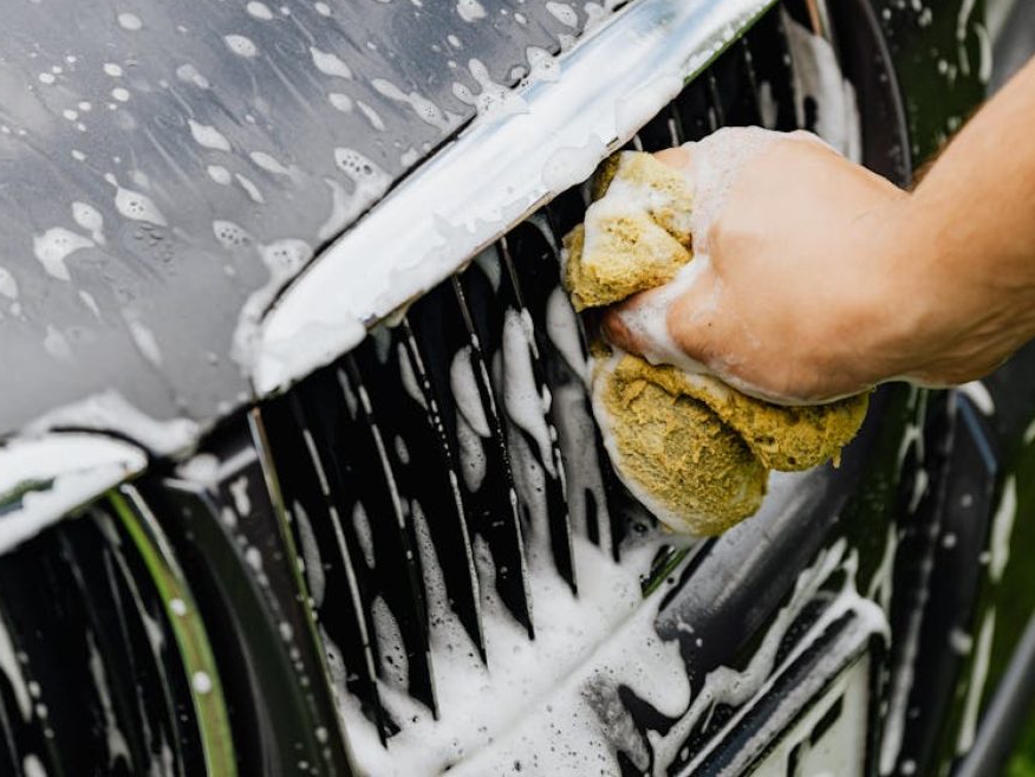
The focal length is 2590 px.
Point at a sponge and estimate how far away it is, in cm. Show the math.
Location: (674, 405)
Endpoints: (596, 177), (744, 515)
Apparent span = √((744 − 596)² + (515 − 177)²) = 369 px
Real span ≈ 14.0 cm
Depth = focal length × real span ÷ apparent span = 2590 × 14.0 ÷ 369 = 98.3 cm
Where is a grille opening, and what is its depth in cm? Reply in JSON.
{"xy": [493, 446], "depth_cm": 98.0}
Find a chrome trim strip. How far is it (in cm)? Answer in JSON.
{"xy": [525, 151], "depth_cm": 95.4}
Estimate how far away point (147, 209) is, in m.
0.902
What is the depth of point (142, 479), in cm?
87.8
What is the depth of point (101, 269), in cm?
88.8
